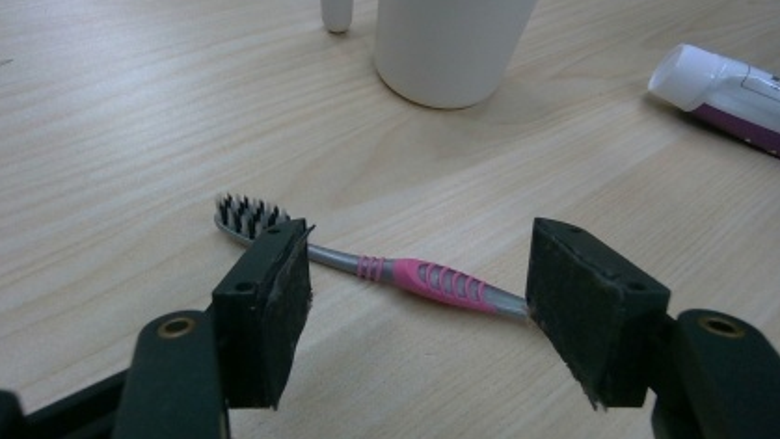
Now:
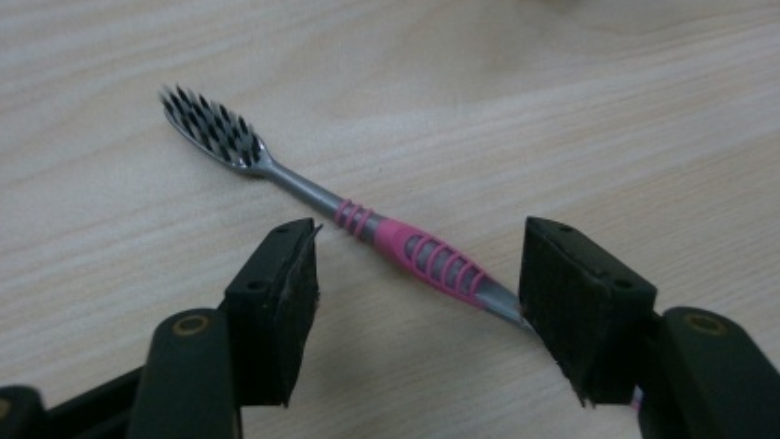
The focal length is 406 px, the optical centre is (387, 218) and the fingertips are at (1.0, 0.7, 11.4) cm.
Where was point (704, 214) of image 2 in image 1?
[629, 219]
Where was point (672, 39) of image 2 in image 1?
[552, 121]
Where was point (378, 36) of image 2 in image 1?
[356, 153]
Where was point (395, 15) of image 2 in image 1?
[364, 140]
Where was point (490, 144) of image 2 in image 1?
[456, 202]
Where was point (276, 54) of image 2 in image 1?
[287, 176]
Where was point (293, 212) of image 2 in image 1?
[322, 278]
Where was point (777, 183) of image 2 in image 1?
[665, 189]
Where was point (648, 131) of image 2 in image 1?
[563, 174]
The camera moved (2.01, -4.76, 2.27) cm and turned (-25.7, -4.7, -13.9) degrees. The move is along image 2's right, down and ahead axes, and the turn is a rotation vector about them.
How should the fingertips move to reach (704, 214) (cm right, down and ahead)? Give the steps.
Same point in image 1: (629, 219)
Lens distortion: small
Corrected for the turn = (629, 219) rotated by (25.7, 4.7, 13.9) degrees = (712, 95)
Disparity in y = 95 - 214 = -119 px
Pixels from centre = 95 - 218 = -123 px
Depth = (focal length * move down - pixels from centre * move ahead) / disparity = (406 * (-4.76) - (-123) * 2.27) / (-119) = (-1932.56 - (-279.21)) / (-119) = -1653.35 / (-119) = 13.9 cm
Right of the camera ~ 11.0 cm
Down from the camera ~ -0.1 cm
From the fingertips = (right, down, depth) - fingertips = (11.0, -0.1, 13.9) - (1.0, 0.7, 11.4) = (10.0, -0.8, 2.5) cm
Between the fingers? no
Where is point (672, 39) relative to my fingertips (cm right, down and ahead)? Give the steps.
Same point in image 1: (552, 121)
Lens distortion: small
Corrected for the turn = (552, 121) rotated by (25.7, 4.7, 13.9) degrees = (686, -55)
Disparity in y = -55 - 39 = -94 px
Pixels from centre = -55 - 218 = -273 px
Depth = (focal length * move down - pixels from centre * move ahead) / disparity = (406 * (-4.76) - (-273) * 2.27) / (-94) = (-1932.56 - (-619.71)) / (-94) = -1312.85 / (-94) = 14.0 cm
Right of the camera ~ 10.0 cm
Down from the camera ~ -6.2 cm
From the fingertips = (right, down, depth) - fingertips = (10.0, -6.2, 14.0) - (1.0, 0.7, 11.4) = (9.0, -6.9, 2.6) cm
Between the fingers? no
